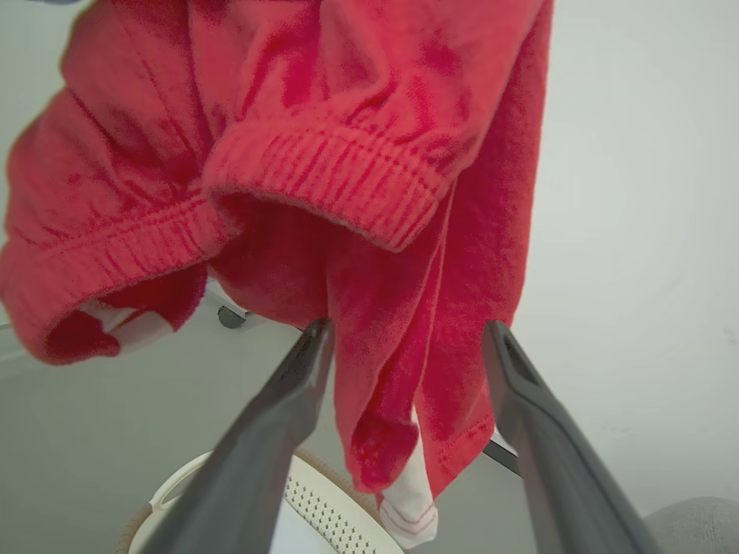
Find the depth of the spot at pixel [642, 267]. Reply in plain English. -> Somewhere near 52.9 cm.
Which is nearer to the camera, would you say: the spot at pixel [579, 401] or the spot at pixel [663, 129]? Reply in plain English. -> Going with the spot at pixel [663, 129].
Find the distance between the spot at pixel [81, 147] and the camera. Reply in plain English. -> Estimated at 9.0 cm.
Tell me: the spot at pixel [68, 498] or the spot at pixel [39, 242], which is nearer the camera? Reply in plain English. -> It looks like the spot at pixel [39, 242] is nearer.
